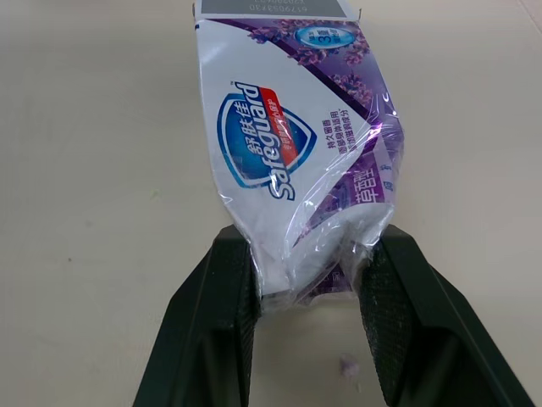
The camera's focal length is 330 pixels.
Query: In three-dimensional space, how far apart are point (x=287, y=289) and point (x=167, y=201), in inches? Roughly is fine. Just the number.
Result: 2
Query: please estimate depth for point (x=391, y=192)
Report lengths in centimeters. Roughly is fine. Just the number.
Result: 9
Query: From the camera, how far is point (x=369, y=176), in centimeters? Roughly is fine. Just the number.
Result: 9
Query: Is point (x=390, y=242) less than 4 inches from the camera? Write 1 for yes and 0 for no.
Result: 1
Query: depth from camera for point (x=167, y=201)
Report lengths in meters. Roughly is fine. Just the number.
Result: 0.11
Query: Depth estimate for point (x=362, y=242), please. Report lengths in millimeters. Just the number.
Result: 78
